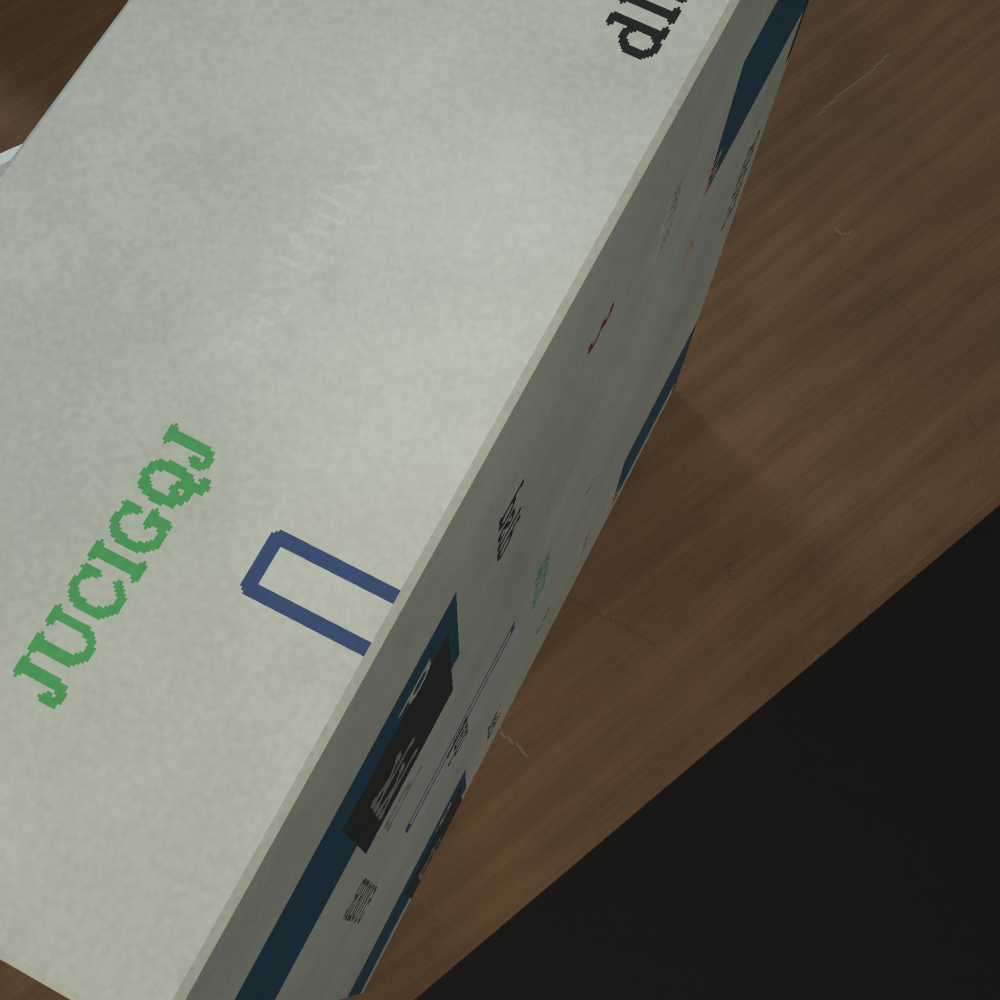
[request] 16 inches — is pixel (645, 419) closer than that to the camera? Answer yes or no.
[reply] yes
[request] What depth does the camera see pixel (749, 203) at?
[reply] 14.7 inches
[request] Depth reading at pixel (94, 192)?
[reply] 5.2 inches
[request] I want to know how far pixel (541, 558) is from the camera.
[reply] 8.8 inches
